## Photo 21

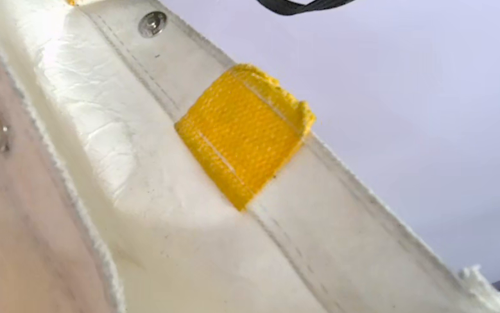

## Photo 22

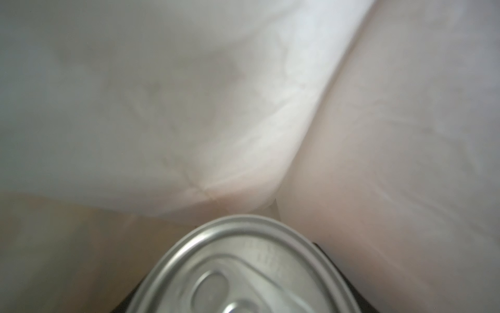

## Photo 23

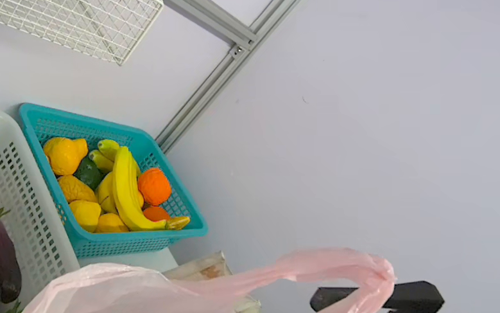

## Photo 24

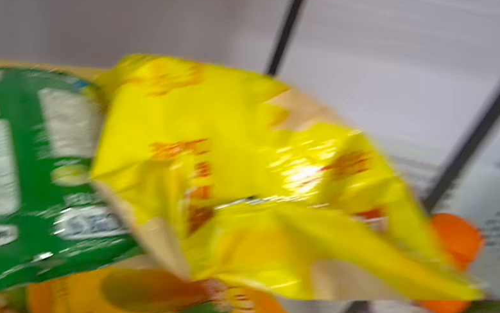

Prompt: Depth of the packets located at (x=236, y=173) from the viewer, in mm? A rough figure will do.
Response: approx. 223mm

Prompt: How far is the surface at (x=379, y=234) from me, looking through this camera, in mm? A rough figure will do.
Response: approx. 182mm

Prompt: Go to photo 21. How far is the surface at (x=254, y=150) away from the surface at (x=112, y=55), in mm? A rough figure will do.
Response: approx. 85mm

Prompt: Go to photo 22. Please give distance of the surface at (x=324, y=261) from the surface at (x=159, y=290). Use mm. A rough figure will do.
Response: approx. 68mm

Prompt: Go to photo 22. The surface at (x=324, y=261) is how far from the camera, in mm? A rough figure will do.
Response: approx. 63mm

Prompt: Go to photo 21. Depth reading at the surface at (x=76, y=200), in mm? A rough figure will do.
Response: approx. 79mm

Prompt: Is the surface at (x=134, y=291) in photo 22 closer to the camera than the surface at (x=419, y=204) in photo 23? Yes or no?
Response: yes

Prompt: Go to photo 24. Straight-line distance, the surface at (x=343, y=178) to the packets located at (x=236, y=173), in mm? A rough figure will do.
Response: approx. 49mm

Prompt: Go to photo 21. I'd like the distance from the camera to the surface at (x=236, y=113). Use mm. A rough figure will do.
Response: approx. 185mm

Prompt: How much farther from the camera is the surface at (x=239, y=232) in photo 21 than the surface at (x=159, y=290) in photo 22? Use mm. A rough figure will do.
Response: 102mm

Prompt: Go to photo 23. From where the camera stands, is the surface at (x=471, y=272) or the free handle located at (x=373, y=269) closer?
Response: the free handle located at (x=373, y=269)

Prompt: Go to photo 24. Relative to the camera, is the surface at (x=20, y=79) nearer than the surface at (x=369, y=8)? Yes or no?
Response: yes

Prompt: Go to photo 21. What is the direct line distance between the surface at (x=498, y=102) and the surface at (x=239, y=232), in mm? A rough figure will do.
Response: approx. 496mm

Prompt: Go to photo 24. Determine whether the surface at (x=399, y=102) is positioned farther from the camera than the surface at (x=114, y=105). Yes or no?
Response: yes

